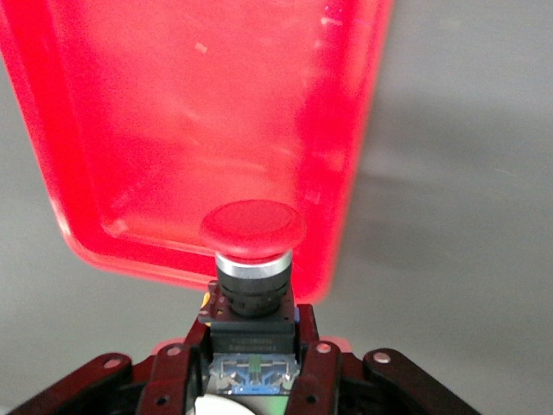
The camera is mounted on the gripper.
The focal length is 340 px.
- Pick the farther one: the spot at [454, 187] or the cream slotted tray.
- I can't find the cream slotted tray in this picture.
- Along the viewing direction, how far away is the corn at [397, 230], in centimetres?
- The camera can't see the corn from here.
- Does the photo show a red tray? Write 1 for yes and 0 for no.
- 1
